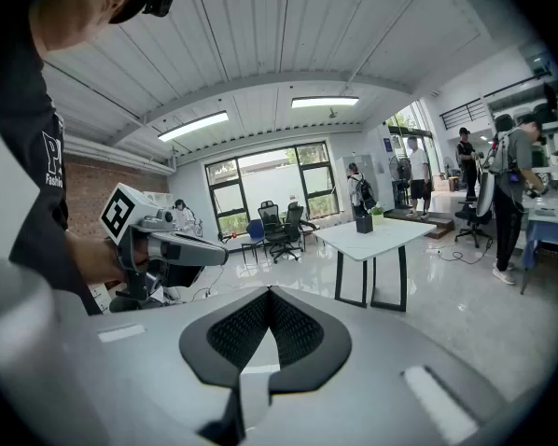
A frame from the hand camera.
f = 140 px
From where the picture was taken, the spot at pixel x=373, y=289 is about 124.1 centimeters away.
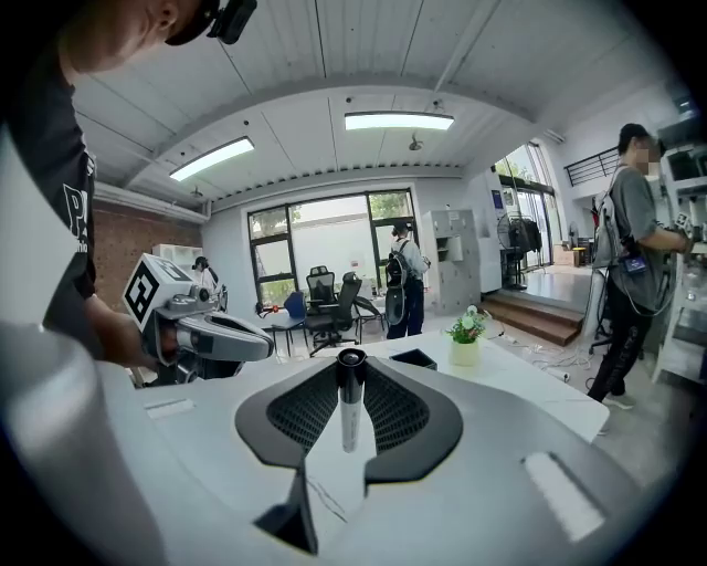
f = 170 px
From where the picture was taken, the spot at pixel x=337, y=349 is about 72.3 centimeters away.
